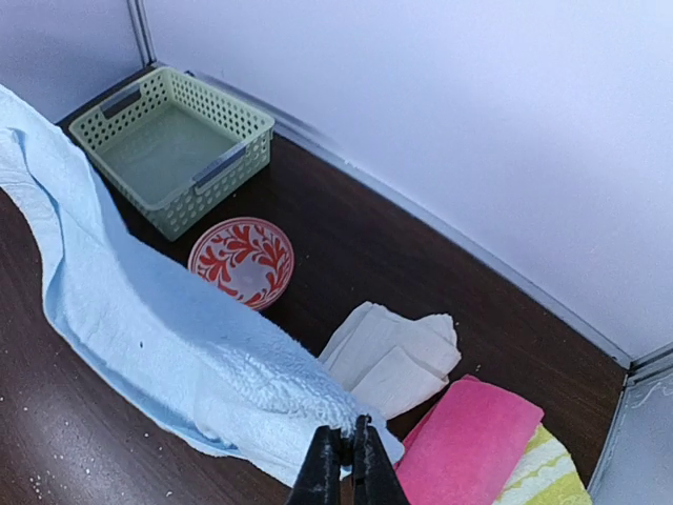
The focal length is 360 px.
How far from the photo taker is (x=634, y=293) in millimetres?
343

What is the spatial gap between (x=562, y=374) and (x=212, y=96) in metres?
0.64

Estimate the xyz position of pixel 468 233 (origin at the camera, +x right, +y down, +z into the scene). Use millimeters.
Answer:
(179, -25, 483)

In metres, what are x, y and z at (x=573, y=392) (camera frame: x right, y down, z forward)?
(0.294, 0.181, 0.361)

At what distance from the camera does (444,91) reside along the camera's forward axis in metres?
0.36

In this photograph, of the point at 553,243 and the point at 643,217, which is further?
the point at 553,243

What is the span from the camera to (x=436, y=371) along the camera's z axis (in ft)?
1.12

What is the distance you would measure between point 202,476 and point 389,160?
45.7cm

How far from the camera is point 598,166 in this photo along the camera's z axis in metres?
0.29

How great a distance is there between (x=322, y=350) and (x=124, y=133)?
1.655ft

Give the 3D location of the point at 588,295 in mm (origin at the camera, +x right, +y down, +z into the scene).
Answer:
(333, 60, 400)

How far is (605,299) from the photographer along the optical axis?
1.255 feet

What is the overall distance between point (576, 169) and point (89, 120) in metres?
0.69

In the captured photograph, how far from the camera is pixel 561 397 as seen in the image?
35.8cm

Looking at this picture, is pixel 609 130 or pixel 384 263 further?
pixel 384 263

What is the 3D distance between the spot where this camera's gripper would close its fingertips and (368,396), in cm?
23.6

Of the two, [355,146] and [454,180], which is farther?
[355,146]

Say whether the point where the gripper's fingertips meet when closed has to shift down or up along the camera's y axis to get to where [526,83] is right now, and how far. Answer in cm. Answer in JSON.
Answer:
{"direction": "up", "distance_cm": 22.1}

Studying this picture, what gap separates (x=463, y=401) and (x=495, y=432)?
4.5cm

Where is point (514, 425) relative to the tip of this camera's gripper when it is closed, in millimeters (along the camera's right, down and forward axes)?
(153, 101, 174)

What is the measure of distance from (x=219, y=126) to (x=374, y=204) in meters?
0.29

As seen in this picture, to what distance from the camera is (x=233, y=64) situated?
0.56m

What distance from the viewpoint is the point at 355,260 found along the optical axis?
1.444ft

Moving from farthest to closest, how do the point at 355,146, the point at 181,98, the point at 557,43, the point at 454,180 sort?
the point at 181,98
the point at 355,146
the point at 454,180
the point at 557,43

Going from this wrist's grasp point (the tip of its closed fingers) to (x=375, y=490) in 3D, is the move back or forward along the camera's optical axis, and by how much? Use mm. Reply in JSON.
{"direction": "back", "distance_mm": 32}

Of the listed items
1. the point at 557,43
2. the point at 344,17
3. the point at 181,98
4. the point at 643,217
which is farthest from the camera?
the point at 181,98

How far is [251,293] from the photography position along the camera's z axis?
15.32 inches
